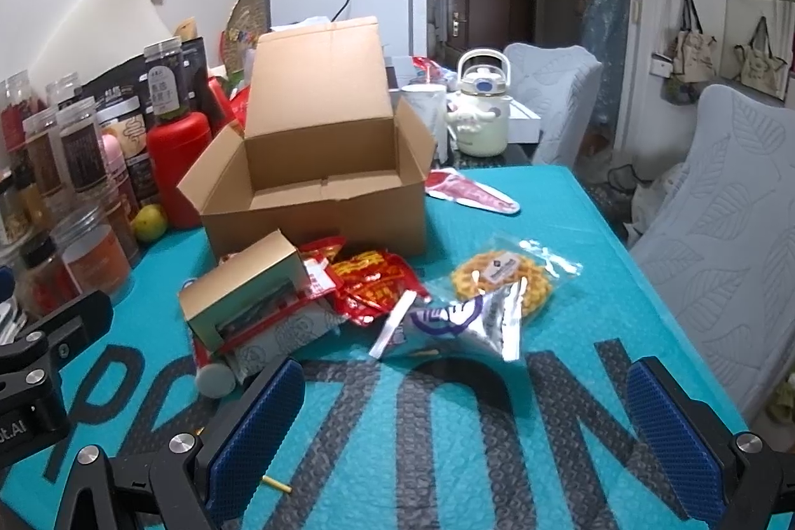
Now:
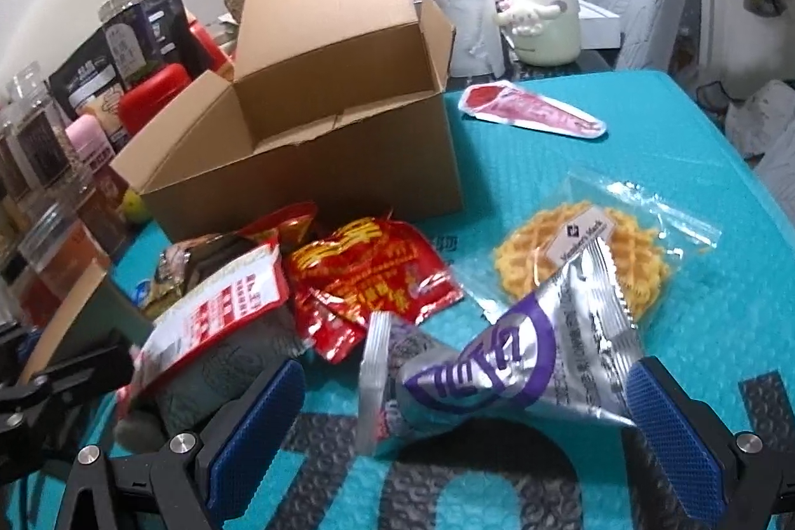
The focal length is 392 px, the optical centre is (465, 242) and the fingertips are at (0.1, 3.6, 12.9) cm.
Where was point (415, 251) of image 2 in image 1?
[403, 273]
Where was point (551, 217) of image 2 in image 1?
[483, 257]
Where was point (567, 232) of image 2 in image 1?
[493, 264]
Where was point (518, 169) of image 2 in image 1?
[459, 231]
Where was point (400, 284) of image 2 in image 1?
[395, 290]
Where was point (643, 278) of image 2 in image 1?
[536, 289]
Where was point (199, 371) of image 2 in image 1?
[273, 332]
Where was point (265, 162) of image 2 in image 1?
[303, 209]
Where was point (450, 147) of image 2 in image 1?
[423, 214]
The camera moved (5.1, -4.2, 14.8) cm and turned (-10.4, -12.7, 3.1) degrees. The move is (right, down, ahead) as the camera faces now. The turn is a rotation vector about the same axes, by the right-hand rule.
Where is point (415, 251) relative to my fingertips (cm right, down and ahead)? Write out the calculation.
Same point in image 1: (403, 273)
Lens distortion: small
With the camera's turn undone = (403, 273) rotated by (10.4, 12.7, -3.1) degrees = (490, 202)
Disparity in x = 490 - 415 = 75 px
Pixels from centre = 490 - 465 = 25 px
Depth = (focal length · move right - pixels from centre · move ahead) / disparity = (392 · 5.1 - 25 · 14.8) / 75 = (1999.2 - 370) / 75 = 1629.2 / 75 = 21.7 cm
Right of the camera = (x - centre x) · depth / focal length = (415 - 465) · 21.7 / 392 = -2.8 cm
Down from the camera = (y - centre y) · depth / focal length = (251 - 242) · 21.7 / 392 = 0.5 cm
Offset = (right, down, depth) - fingertips = (-2.8, 0.5, 21.7) - (0.1, 3.6, 12.9) = (-2.9, -3.1, 8.8) cm
Between the fingers? no
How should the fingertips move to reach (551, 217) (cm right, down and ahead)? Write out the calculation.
Same point in image 1: (483, 257)
Lens distortion: small
With the camera's turn undone = (483, 257) rotated by (10.4, 12.7, -3.1) degrees = (572, 181)
Disparity in y = 181 - 217 = -36 px
Pixels from centre = 181 - 242 = -61 px
Depth = (focal length · move down - pixels from centre · move ahead) / disparity = (392 · (-4.2) - (-61) · 14.8) / (-36) = (-1646.4 - (-902.8)) / (-36) = -743.6 / (-36) = 20.7 cm
Right of the camera = (x - centre x) · depth / focal length = (551 - 465) · 20.7 / 392 = 4.5 cm
Down from the camera = (y - centre y) · depth / focal length = (217 - 242) · 20.7 / 392 = -1.3 cm
Offset = (right, down, depth) - fingertips = (4.5, -1.3, 20.7) - (0.1, 3.6, 12.9) = (4.4, -4.9, 7.8) cm
Between the fingers? no
